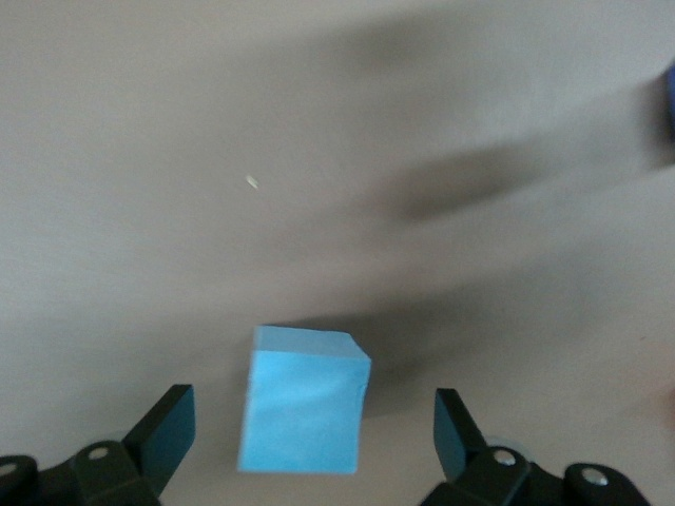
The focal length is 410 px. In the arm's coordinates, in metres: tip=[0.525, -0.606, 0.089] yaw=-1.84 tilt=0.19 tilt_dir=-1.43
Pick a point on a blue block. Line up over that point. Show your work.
Blue block: pixel (304, 399)
Spot straight below the gripper: (310, 393)
Offset right in the image: about -0.002 m
Offset up in the image: about -0.003 m
Image right, in the arm's axes = (cos(yaw), sin(yaw)) = (cos(-1.84), sin(-1.84)) = (-0.266, -0.964)
Image up, in the arm's axes = (-sin(yaw), cos(yaw)) = (0.964, -0.266)
Move = offset right * image right + offset up * image up = -0.002 * (-0.266, -0.964) + (-0.003) * (0.964, -0.266) = (-0.002, 0.003) m
Goal = tip + move = (0.525, -0.606) + (-0.002, 0.003) = (0.523, -0.603) m
Distance to move = sqrt((-0.002)^2 + 0.003^2) = 0.004 m
Lined up before moving (within 0.02 m)? 0.004 < 0.02, so yes
